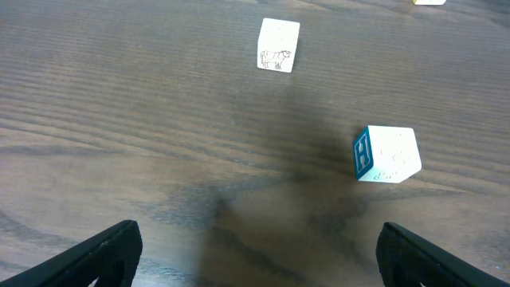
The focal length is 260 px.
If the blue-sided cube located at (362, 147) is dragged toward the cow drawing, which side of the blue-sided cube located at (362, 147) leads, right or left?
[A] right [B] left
B
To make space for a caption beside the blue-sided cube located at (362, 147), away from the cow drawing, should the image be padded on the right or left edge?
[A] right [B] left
A
